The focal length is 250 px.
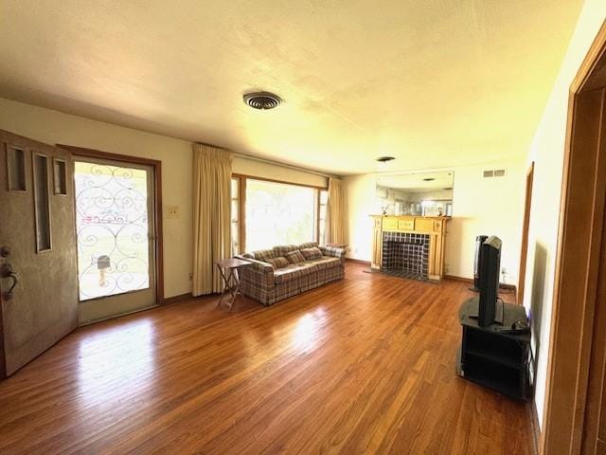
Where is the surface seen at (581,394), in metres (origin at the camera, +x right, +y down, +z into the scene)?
(1.33, 0.80, 1.19)

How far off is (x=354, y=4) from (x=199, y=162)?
124 inches

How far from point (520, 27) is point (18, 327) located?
13.6 feet

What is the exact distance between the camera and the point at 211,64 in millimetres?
1744

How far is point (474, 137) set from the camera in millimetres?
3312

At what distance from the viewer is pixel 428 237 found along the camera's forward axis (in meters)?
5.39

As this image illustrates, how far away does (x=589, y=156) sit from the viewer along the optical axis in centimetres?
116

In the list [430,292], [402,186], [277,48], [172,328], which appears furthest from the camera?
[402,186]

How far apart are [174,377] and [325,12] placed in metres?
2.73

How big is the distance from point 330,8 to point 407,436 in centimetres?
246

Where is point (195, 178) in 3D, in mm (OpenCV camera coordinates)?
(-1643, -745, 3809)

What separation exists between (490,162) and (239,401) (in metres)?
5.60

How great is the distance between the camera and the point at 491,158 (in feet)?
14.7

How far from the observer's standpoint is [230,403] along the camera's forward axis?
1794 millimetres

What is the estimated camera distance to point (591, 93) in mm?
1151

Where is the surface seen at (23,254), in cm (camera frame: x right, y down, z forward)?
(-244, 24, 217)

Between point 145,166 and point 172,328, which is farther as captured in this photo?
point 145,166

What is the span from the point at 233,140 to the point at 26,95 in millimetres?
2025

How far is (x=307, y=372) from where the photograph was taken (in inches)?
84.9

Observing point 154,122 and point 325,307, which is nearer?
point 154,122

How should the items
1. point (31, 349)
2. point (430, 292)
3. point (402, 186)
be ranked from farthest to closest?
point (402, 186) → point (430, 292) → point (31, 349)

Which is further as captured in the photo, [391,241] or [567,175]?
[391,241]

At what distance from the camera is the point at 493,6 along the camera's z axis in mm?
1213
